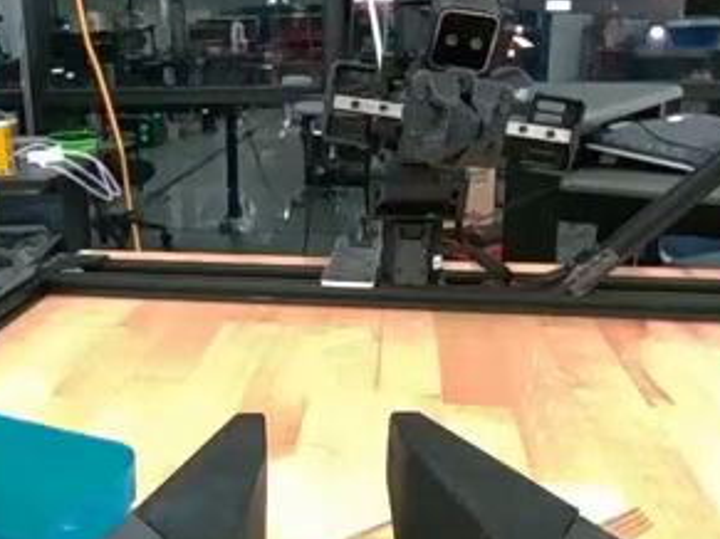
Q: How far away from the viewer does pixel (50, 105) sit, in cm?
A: Depth: 340.0 centimetres.
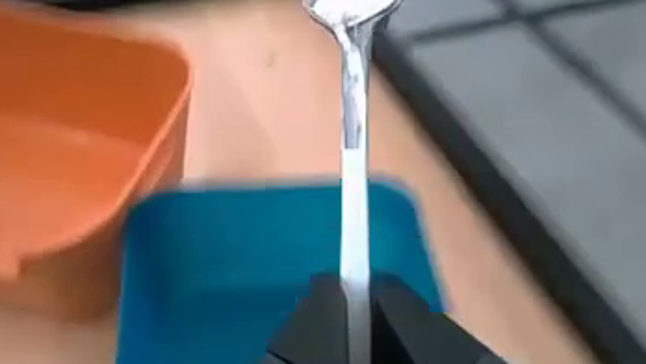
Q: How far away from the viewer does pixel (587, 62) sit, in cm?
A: Depth: 192.2 centimetres.
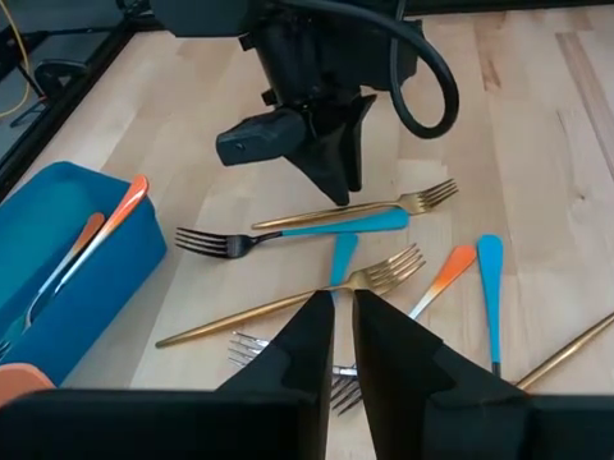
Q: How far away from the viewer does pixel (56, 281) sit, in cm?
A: Depth: 36.8 centimetres.
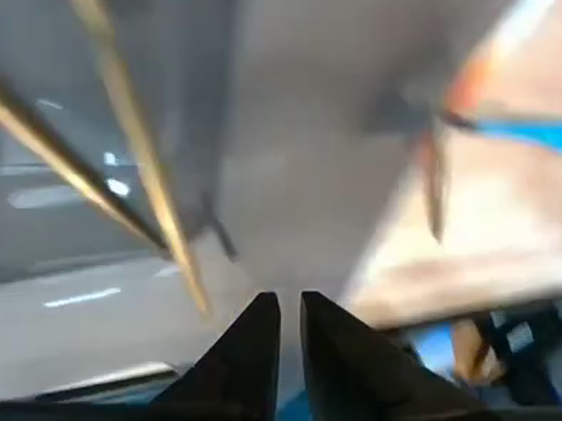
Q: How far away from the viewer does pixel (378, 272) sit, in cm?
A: Depth: 32.4 centimetres.
